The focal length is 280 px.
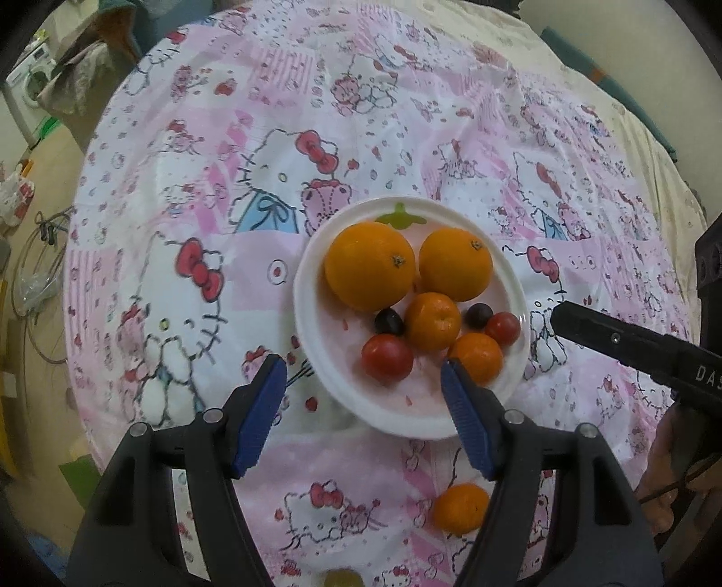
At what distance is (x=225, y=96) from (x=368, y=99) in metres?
0.18

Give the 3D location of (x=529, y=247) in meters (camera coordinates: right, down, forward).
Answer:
(0.183, -0.046, 0.264)

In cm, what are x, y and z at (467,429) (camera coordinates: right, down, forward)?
(3.6, 4.7, 8.2)

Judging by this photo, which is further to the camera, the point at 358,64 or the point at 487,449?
the point at 358,64

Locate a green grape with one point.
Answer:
[343, 578]

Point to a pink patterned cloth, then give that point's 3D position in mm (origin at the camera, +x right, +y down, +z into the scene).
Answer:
[226, 203], at (-112, -71, 202)

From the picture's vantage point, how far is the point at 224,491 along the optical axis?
0.149 ft

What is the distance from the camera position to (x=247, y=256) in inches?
7.61

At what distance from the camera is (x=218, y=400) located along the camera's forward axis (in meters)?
0.15

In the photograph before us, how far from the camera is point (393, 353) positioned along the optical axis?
0.18m

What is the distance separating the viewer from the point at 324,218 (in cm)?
22.6

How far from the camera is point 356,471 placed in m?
0.17

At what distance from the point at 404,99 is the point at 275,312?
313mm

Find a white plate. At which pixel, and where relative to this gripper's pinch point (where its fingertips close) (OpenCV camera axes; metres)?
(312, 289), offset (-0.034, -0.035, 0.059)

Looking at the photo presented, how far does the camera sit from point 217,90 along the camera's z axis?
0.767 feet

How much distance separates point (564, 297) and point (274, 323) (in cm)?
29.1

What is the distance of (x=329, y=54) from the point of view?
0.31 metres

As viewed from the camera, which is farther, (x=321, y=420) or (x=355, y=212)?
(x=355, y=212)

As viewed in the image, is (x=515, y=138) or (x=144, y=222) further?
(x=515, y=138)

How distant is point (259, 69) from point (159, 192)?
0.741 ft
